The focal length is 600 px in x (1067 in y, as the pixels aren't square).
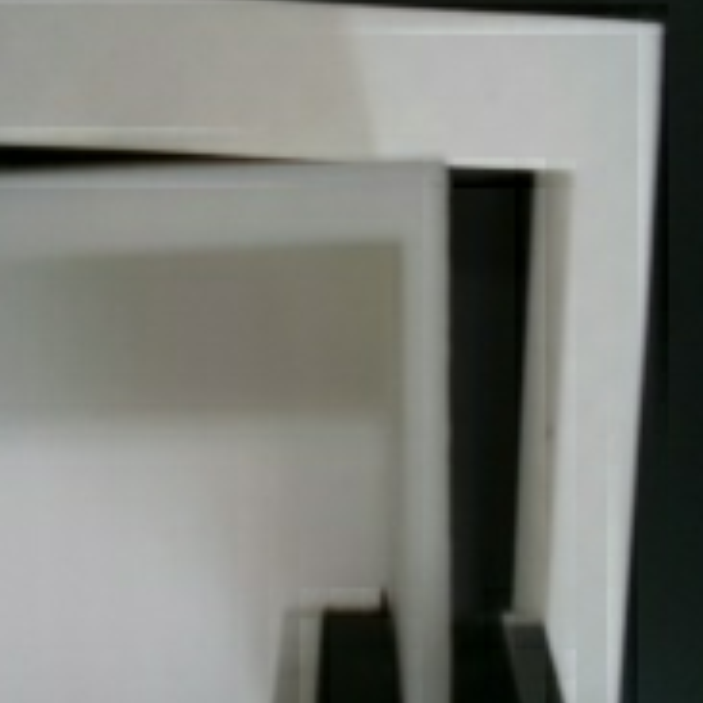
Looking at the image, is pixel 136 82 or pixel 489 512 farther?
pixel 489 512

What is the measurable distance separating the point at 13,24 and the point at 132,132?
0.095 feet

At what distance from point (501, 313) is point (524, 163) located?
3.9 cm

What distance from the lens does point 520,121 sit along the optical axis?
145mm

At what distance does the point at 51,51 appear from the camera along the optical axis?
0.141 meters

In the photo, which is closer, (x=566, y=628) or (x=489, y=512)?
(x=566, y=628)

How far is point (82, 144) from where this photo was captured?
14.3 cm

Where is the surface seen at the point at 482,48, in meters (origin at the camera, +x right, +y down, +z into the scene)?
(0.031, -0.040, 0.143)

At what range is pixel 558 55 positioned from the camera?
14.3 cm

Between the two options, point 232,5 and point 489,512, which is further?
point 489,512

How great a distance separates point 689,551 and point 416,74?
123mm

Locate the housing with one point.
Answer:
[163, 374]

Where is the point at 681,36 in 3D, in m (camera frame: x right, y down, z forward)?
(0.094, -0.051, 0.171)

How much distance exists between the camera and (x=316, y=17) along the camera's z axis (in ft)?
0.462

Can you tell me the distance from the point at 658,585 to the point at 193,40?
0.162m

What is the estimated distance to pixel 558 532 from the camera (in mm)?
156

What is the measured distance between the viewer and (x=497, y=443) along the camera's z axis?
183 mm

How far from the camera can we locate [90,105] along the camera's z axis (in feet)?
0.466
